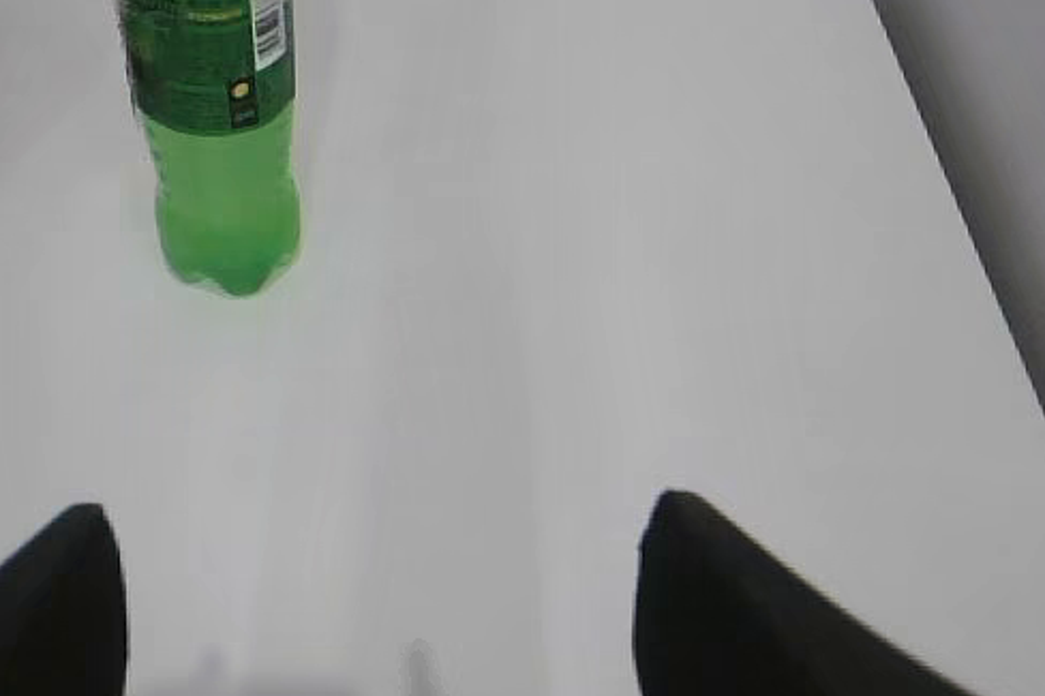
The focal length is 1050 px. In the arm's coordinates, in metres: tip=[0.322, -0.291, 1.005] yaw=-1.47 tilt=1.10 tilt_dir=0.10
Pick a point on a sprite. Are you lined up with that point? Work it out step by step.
Sprite: at (206, 93)
Going straight down, the gripper lands: below the picture
Gap right in the picture ≈ -0.055 m
Gap up in the picture ≈ 0.239 m
Picture right, in the arm's axes = (cos(yaw), sin(yaw)) = (cos(-1.47), sin(-1.47)) = (0.101, -0.995)
Picture up, in the arm's axes = (-sin(yaw), cos(yaw)) = (0.995, 0.101)
Move = gap right · picture right + gap up · picture up = -0.055 · (0.101, -0.995) + 0.239 · (0.995, 0.101) = (0.232, 0.079) m
New position = tip + move = (0.322, -0.291) + (0.232, 0.079) = (0.554, -0.212) m
Distance to move = √(0.232² + 0.079²) = 0.245 m
Lined up (within 0.02 m)? 0.245 ≥ 0.02, so no
